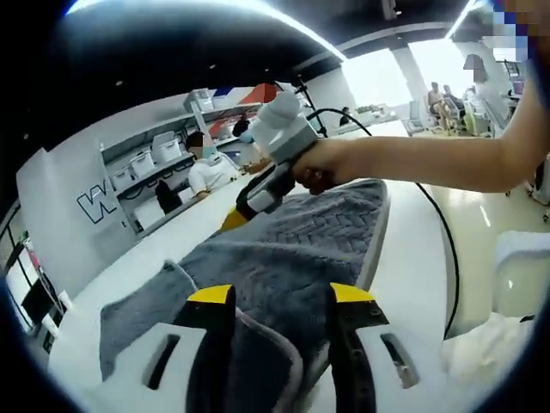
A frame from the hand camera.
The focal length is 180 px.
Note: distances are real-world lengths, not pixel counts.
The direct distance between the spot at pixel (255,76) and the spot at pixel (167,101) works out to 2.1m.
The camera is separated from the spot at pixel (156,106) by 2.2m.
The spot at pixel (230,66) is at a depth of 2.6m.
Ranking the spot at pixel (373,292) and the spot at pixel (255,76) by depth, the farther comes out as the spot at pixel (255,76).
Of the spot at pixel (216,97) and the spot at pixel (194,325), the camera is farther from the spot at pixel (216,97).
